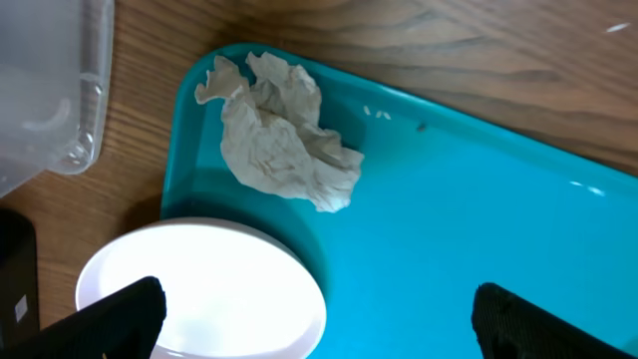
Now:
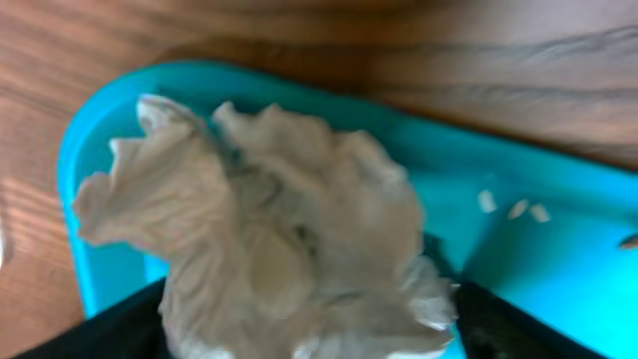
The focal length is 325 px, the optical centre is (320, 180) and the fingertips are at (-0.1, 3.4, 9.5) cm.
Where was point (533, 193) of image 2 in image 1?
[383, 106]
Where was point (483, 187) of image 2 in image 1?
[365, 103]
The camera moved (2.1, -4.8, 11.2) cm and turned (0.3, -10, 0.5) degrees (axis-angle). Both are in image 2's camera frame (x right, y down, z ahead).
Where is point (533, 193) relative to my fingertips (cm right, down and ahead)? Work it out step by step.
In image 1: (383, 106)
Lens distortion: small
Without the rotation = (383, 106) rotated by (-0.3, 10, -0.5) degrees = (444, 103)
Disparity in y = 103 - 193 = -90 px
Pixels from centre = 103 - 180 = -77 px
Depth = (focal length · move down - pixels from centre · move ahead) / disparity = (325 · (-4.8) - (-77) · 11.2) / (-90) = (-1560 - (-862.4)) / (-90) = -697.6 / (-90) = 7.8 cm
Right of the camera = (x - centre x) · depth / focal length = (533 - 320) · 7.8 / 325 = 5.1 cm
Down from the camera = (y - centre y) · depth / focal length = (193 - 180) · 7.8 / 325 = 0.3 cm
Offset = (right, down, depth) - fingertips = (5.1, 0.3, 7.8) - (-0.1, 3.4, 9.5) = (5.2, -3.1, -1.7) cm
Between the fingers? no
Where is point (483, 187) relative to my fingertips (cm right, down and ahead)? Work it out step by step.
In image 1: (365, 103)
Lens distortion: small
Without the rotation = (365, 103) rotated by (-0.3, 10, -0.5) degrees = (424, 101)
Disparity in y = 101 - 187 = -86 px
Pixels from centre = 101 - 180 = -79 px
Depth = (focal length · move down - pixels from centre · move ahead) / disparity = (325 · (-4.8) - (-79) · 11.2) / (-86) = (-1560 - (-884.8)) / (-86) = -675.2 / (-86) = 7.9 cm
Right of the camera = (x - centre x) · depth / focal length = (483 - 320) · 7.9 / 325 = 4.0 cm
Down from the camera = (y - centre y) · depth / focal length = (187 - 180) · 7.9 / 325 = 0.2 cm
Offset = (right, down, depth) - fingertips = (4.0, 0.2, 7.9) - (-0.1, 3.4, 9.5) = (4.1, -3.2, -1.6) cm
Between the fingers? no
